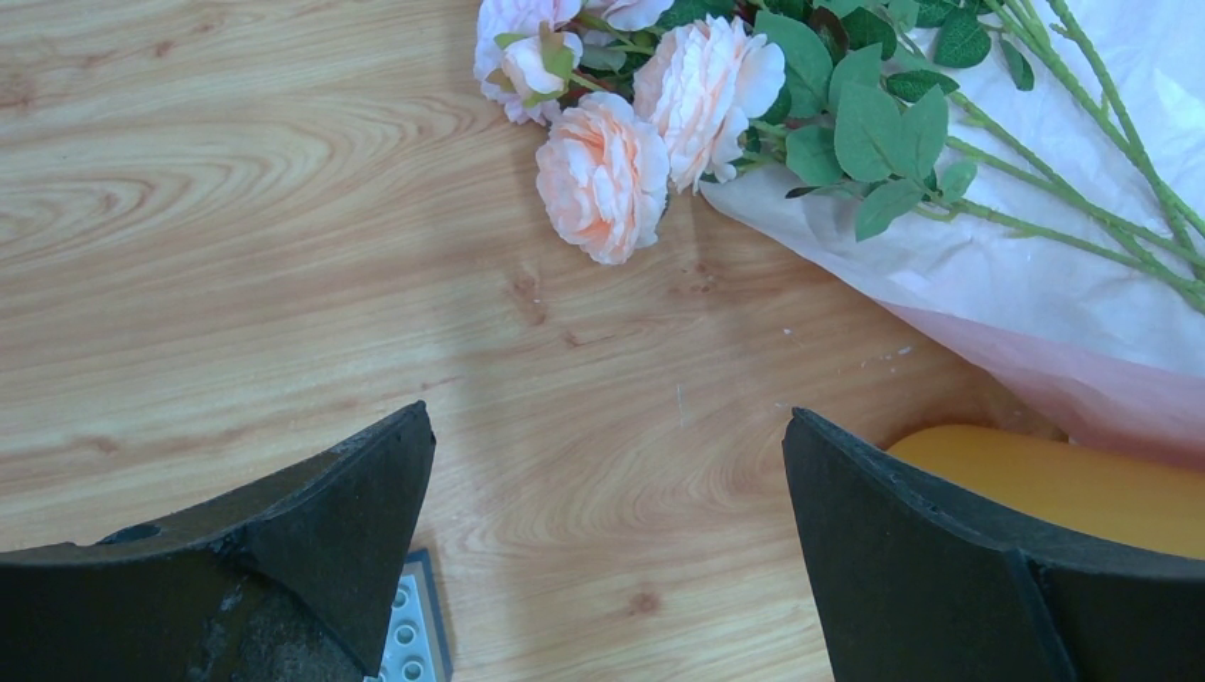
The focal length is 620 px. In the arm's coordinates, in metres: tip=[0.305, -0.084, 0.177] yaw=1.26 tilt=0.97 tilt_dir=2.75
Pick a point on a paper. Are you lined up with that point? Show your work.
Paper: pixel (1082, 333)
Spot straight below the gripper: (571, 403)
Offset right in the image ≈ 0.294 m
Offset up in the image ≈ 0.042 m
Image right, in the arm's axes = (cos(yaw), sin(yaw)) = (cos(1.26), sin(1.26)) = (0.306, 0.952)
Image up, in the arm's axes = (-sin(yaw), cos(yaw)) = (-0.952, 0.306)
Move = offset right × image right + offset up × image up = 0.294 × (0.306, 0.952) + 0.042 × (-0.952, 0.306) = (0.050, 0.293) m
Target = tip + move = (0.305, -0.084) + (0.050, 0.293) = (0.355, 0.209) m
Distance to move = √(0.050² + 0.293²) = 0.297 m
Lined up (within 0.02 m)? 0.297 ≥ 0.02, so no
